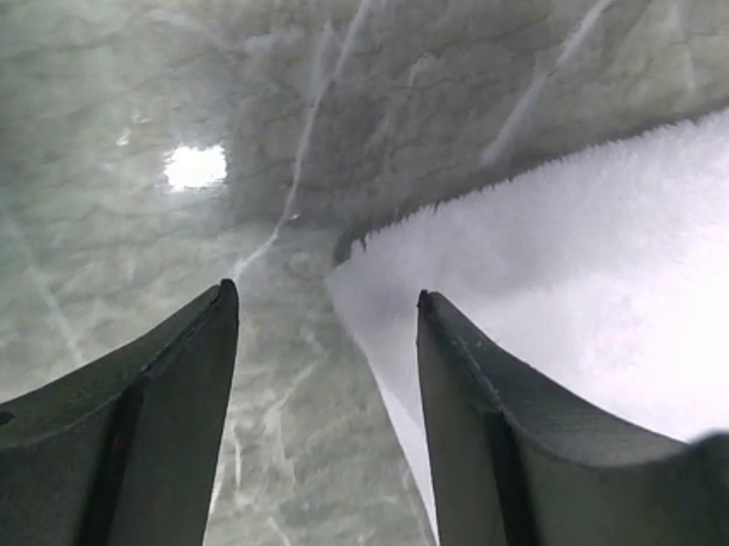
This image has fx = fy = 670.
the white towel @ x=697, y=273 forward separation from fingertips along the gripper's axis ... 2.3 centimeters
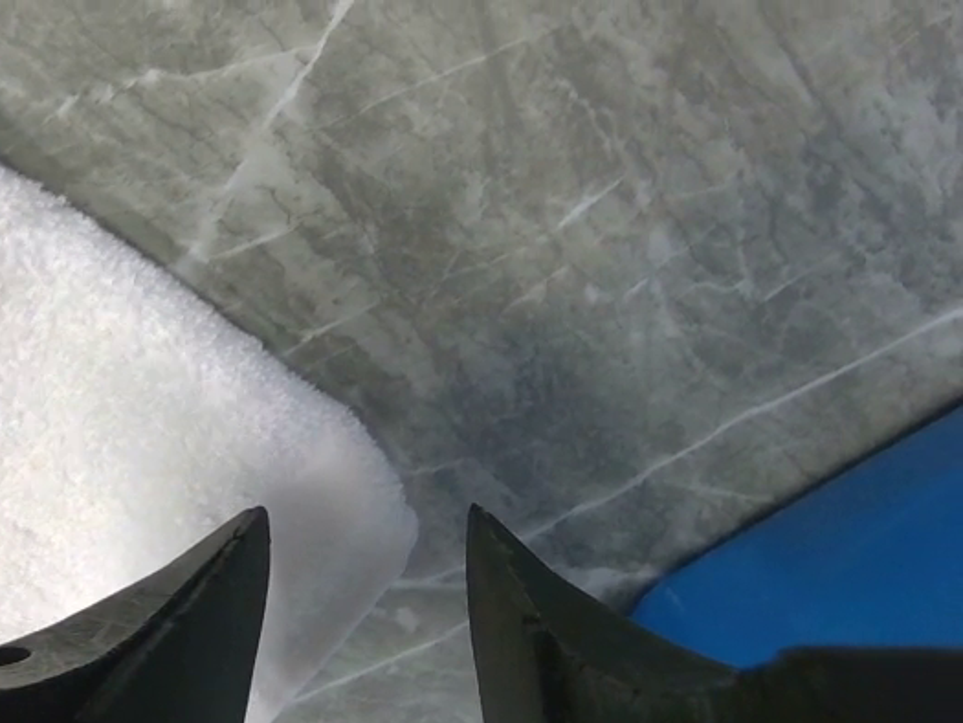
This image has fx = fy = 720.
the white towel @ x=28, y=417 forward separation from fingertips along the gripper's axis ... 1.9 centimeters
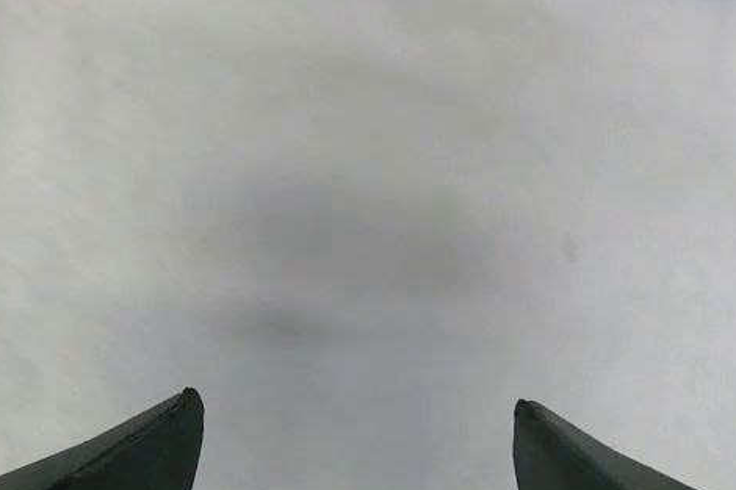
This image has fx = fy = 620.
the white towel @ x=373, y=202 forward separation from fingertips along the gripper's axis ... 12.3 centimeters
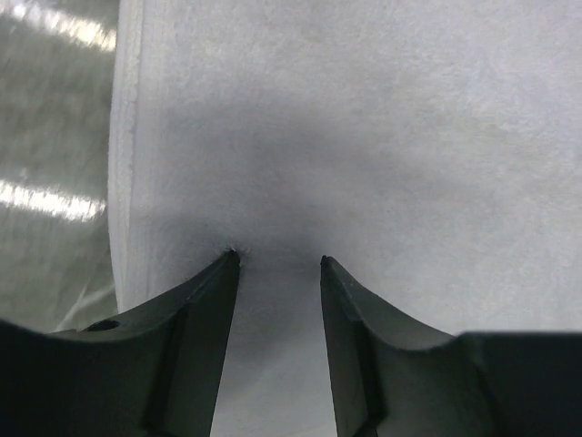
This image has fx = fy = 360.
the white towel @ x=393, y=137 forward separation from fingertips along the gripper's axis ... 4.7 centimeters
